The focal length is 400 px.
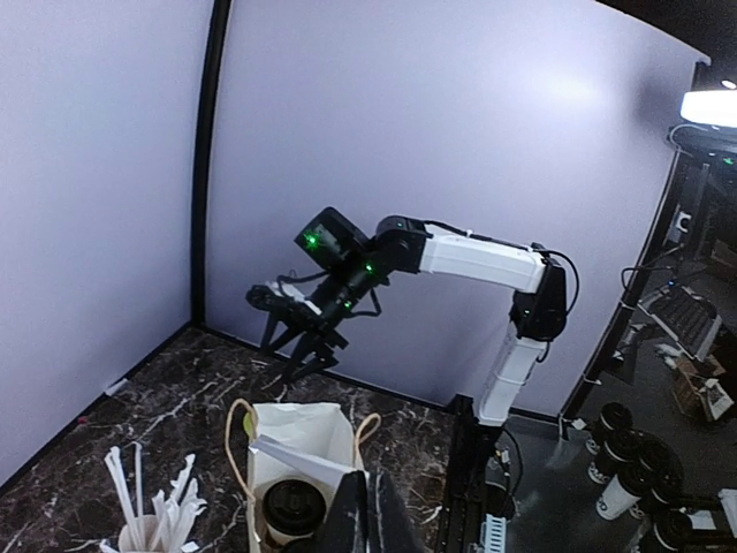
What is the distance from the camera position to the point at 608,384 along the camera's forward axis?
81.2cm

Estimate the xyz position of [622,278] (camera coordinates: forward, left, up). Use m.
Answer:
(0.718, -0.564, 0.000)

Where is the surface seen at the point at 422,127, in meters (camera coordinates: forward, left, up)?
(0.729, -0.123, 0.294)

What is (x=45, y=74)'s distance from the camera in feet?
1.312

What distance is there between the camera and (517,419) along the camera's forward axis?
872 mm

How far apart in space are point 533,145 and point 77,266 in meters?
0.880

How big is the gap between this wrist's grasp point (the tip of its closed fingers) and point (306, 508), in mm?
468

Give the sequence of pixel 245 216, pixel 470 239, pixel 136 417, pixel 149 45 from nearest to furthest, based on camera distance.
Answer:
pixel 470 239 < pixel 149 45 < pixel 136 417 < pixel 245 216

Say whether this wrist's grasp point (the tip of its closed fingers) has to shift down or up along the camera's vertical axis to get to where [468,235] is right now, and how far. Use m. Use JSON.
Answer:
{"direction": "up", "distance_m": 0.113}

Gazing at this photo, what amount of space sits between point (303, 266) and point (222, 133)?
37.1 centimetres

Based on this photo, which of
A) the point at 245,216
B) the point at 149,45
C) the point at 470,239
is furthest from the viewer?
the point at 245,216

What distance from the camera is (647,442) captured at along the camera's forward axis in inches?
25.76

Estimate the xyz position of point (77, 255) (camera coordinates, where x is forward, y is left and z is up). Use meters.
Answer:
(0.584, 0.504, 0.041)

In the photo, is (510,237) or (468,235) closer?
(468,235)

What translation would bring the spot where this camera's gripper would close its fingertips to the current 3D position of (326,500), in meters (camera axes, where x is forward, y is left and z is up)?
(0.407, 0.048, -0.262)

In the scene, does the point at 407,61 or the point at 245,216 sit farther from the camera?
the point at 245,216

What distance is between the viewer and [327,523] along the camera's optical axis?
6.7cm

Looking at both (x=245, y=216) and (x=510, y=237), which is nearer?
(x=510, y=237)

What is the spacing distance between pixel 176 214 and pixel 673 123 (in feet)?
3.613

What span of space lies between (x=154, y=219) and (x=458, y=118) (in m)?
0.667

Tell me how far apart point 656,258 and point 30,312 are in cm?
117.9

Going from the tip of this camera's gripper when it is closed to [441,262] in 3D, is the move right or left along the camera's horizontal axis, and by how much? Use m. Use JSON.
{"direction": "right", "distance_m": 0.107}

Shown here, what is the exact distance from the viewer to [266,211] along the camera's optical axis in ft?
2.920

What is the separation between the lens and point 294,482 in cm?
51.2

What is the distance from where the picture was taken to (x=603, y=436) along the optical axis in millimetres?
741

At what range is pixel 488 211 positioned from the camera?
0.755 metres

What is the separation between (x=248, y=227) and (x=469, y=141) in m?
0.540
